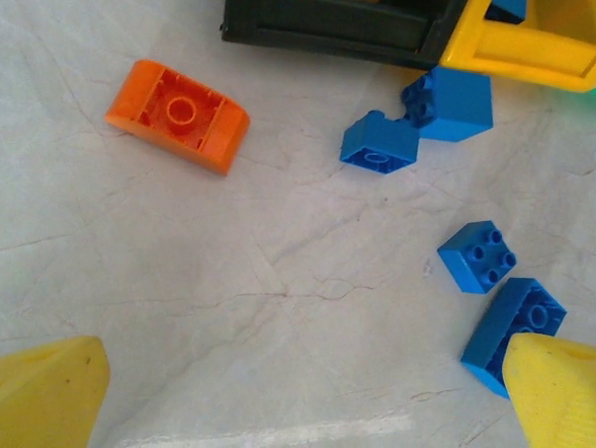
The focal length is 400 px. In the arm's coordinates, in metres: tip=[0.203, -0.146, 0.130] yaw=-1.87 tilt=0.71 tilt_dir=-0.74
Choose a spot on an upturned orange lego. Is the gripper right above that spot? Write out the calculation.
Upturned orange lego: pixel (178, 116)
Spot straight below the gripper: (225, 315)
Offset right in the image ≈ -0.027 m
Offset up in the image ≈ 0.093 m
Image right, in the arm's axes = (cos(yaw), sin(yaw)) = (cos(-1.87), sin(-1.87)) = (-0.295, -0.956)
Image up, in the arm's axes = (-sin(yaw), cos(yaw)) = (0.956, -0.295)
Move = offset right × image right + offset up × image up = -0.027 × (-0.295, -0.956) + 0.093 × (0.956, -0.295) = (0.097, -0.002) m
Target = tip + move = (0.203, -0.146) + (0.097, -0.002) = (0.300, -0.148) m
Distance to move = √(0.097² + (-0.002)²) = 0.097 m
Lined up (within 0.02 m)? 0.097 ≥ 0.02, so no
